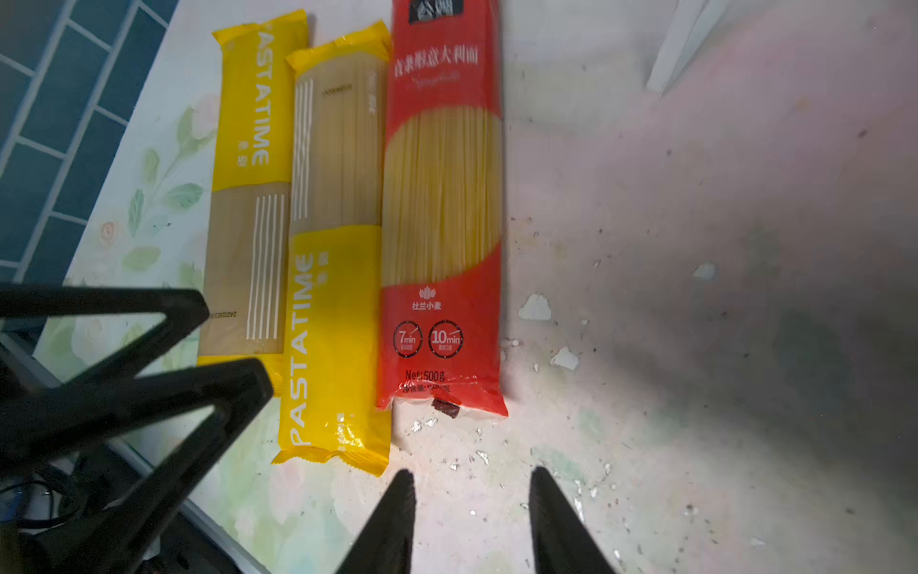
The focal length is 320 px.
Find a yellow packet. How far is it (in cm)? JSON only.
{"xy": [333, 423], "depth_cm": 21.3}
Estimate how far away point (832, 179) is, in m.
0.182
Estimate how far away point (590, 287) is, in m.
0.209
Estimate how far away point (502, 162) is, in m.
0.237
